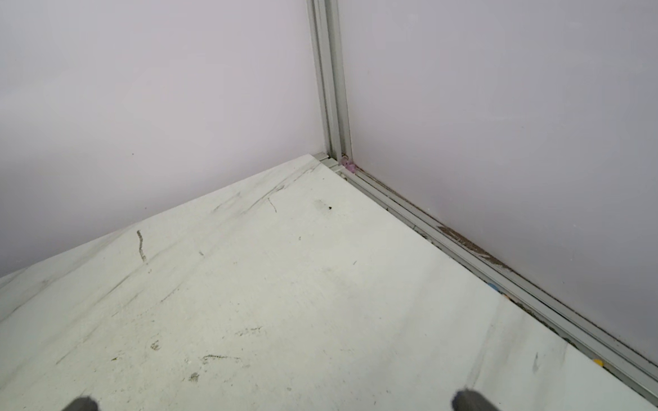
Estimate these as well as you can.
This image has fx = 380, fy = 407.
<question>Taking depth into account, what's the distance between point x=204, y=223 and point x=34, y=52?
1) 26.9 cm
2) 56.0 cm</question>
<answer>1</answer>
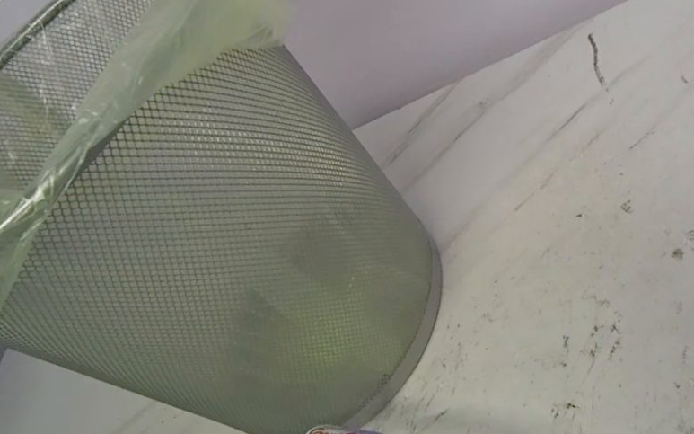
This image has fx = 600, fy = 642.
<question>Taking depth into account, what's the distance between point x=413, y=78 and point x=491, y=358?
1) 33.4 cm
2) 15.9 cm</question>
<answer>1</answer>
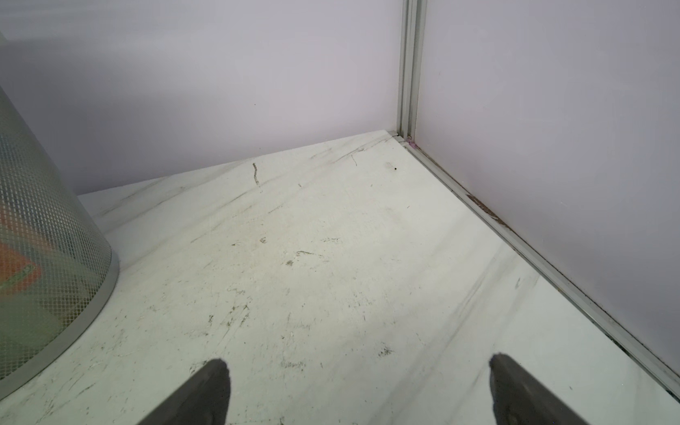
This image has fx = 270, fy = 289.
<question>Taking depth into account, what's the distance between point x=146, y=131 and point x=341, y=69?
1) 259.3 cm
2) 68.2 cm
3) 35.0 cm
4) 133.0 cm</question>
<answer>3</answer>
